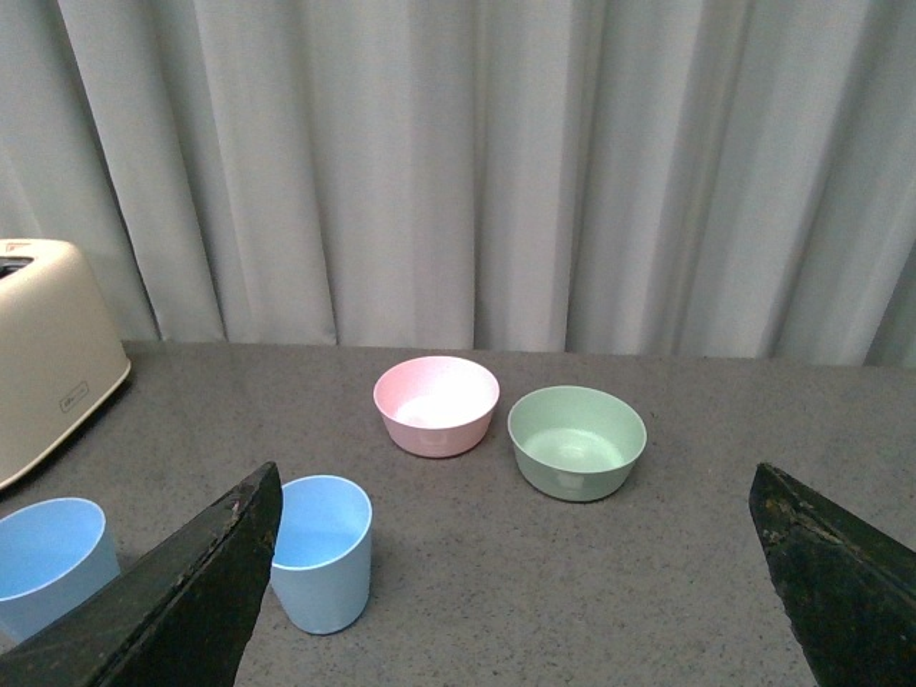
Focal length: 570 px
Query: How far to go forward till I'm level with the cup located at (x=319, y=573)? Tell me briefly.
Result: About 147 millimetres along the axis.
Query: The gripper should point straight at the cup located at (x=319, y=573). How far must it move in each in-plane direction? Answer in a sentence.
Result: You'd go 90 millimetres to the left and 210 millimetres down.
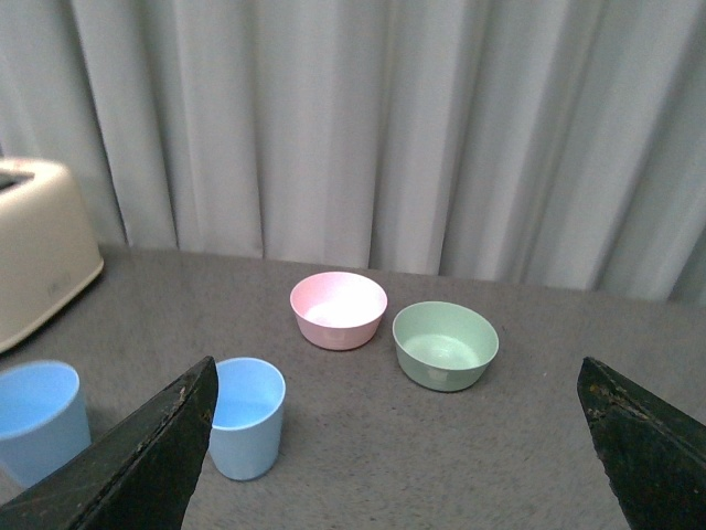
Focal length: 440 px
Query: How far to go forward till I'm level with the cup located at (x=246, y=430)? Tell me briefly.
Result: About 151 millimetres along the axis.
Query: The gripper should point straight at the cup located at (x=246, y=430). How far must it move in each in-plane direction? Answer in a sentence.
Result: You'd go 90 millimetres to the left and 201 millimetres down.
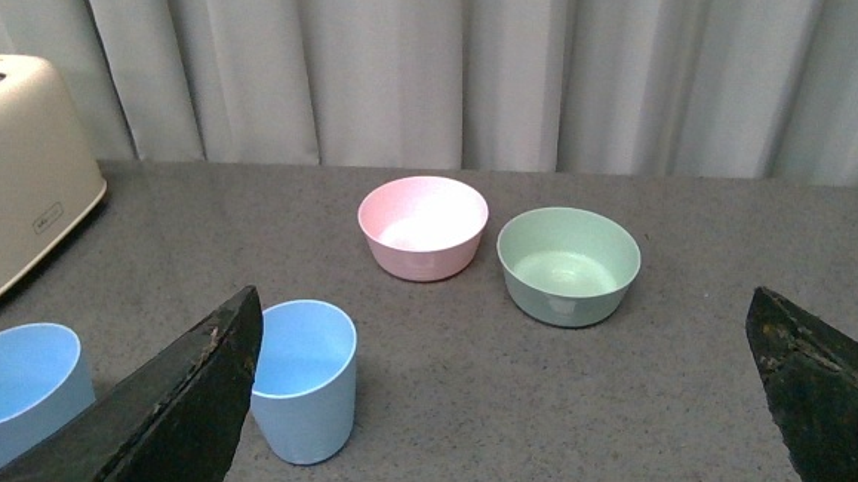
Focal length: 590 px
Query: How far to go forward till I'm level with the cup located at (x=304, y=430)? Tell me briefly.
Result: About 150 millimetres along the axis.
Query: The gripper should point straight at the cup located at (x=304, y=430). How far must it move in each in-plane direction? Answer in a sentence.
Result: You'd go 93 millimetres to the left and 241 millimetres down.
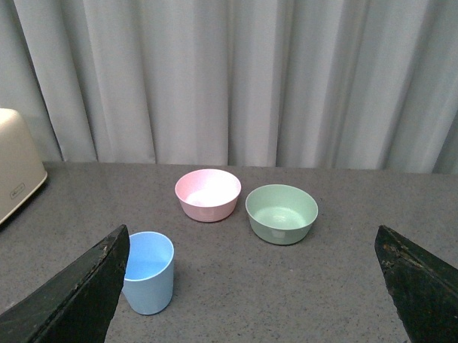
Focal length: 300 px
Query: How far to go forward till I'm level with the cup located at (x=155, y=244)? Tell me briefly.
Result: About 217 millimetres along the axis.
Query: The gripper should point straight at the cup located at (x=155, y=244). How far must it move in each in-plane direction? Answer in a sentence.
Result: You'd go 97 millimetres to the left and 221 millimetres down.
